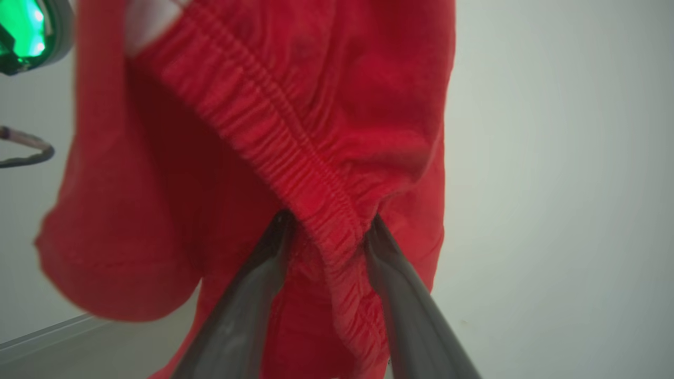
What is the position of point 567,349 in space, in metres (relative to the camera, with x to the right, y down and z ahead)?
(0.359, 0.217, 0.383)

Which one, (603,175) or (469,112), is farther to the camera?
(469,112)

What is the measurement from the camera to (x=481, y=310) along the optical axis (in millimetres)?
477

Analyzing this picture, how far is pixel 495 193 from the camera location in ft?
1.367

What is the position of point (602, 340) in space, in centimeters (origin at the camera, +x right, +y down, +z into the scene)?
(38.0, 18.8, 34.7)

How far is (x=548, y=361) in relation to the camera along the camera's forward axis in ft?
1.338

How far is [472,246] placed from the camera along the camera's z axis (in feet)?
1.525

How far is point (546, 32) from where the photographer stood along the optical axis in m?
0.323

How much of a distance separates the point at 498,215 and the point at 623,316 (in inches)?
8.07

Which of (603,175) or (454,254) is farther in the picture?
(454,254)

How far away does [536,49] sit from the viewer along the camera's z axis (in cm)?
33.6

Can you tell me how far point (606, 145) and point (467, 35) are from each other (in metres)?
0.251

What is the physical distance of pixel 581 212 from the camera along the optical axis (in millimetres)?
339

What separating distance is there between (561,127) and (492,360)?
0.427 m

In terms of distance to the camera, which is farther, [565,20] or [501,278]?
[501,278]

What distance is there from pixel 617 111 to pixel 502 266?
0.264 meters

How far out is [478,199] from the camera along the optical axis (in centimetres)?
43.9

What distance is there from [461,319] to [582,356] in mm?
189

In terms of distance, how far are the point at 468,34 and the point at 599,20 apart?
0.532 ft

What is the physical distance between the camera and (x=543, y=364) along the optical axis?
0.414 metres

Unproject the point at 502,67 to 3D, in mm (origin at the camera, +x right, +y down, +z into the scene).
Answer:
(243, -212, 371)
